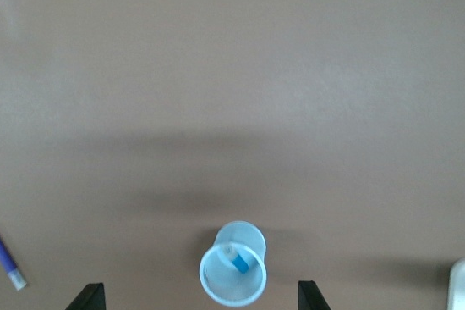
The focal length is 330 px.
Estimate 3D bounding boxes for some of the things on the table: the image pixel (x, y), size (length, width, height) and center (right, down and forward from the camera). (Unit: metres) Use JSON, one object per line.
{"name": "light blue plastic cup", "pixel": [233, 273], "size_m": [0.095, 0.088, 0.091], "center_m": [0.007, 0.155, 0.475]}

